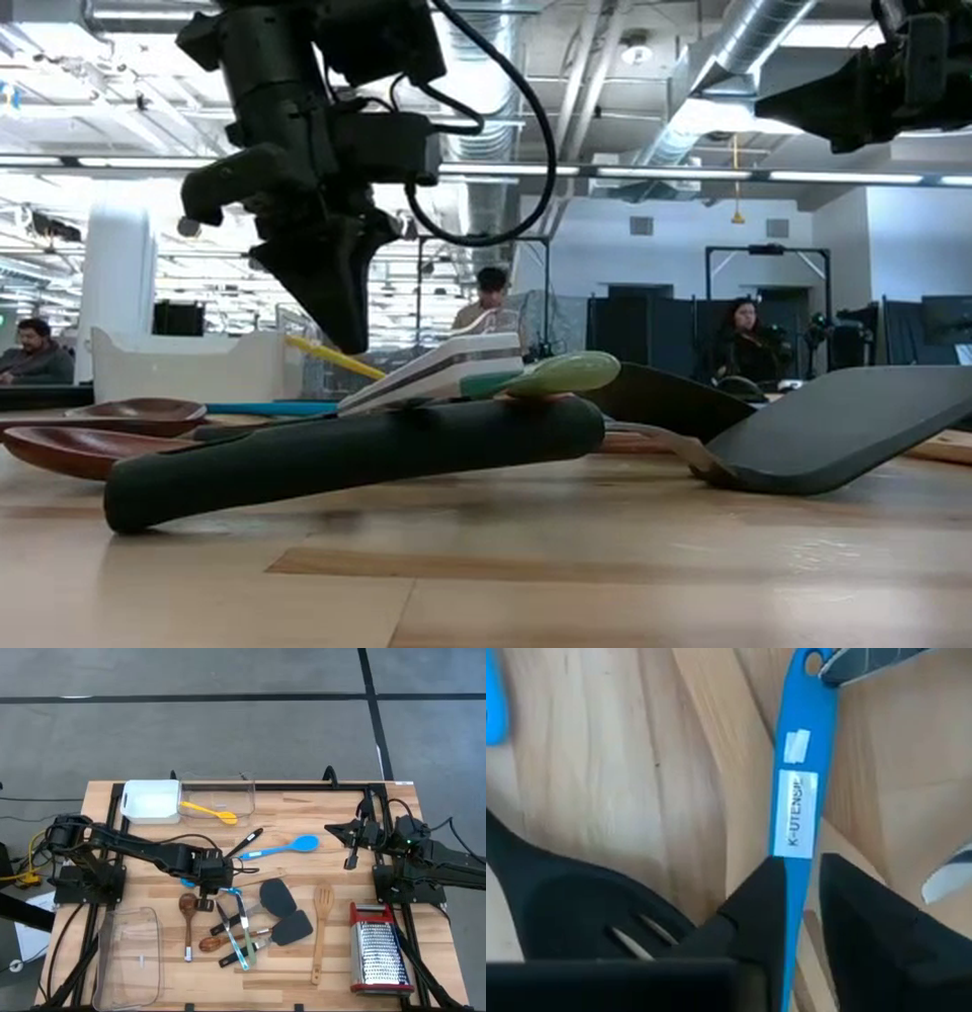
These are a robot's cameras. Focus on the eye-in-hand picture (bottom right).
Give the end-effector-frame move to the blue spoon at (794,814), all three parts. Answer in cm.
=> It's 0.1 cm left, 0.3 cm up and 3.3 cm forward.
